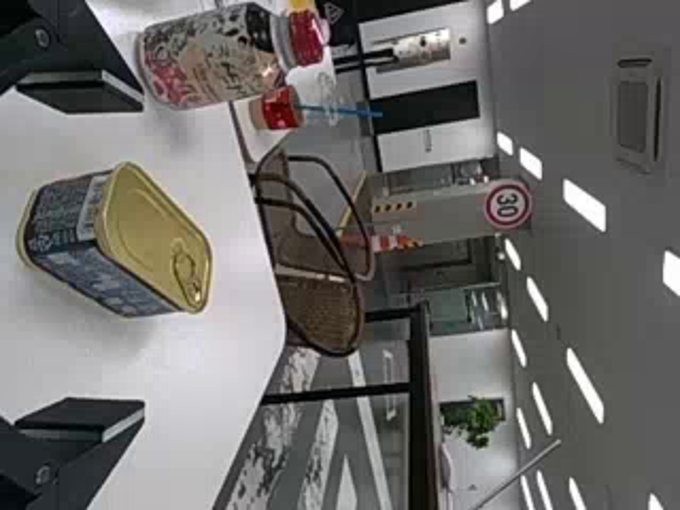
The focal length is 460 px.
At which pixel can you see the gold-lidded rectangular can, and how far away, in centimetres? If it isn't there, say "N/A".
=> [117, 245], 22.4cm
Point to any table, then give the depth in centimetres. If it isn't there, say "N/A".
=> [185, 360], 35.4cm
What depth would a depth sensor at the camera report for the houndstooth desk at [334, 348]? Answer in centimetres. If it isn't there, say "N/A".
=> N/A
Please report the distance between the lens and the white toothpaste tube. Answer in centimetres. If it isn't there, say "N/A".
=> N/A
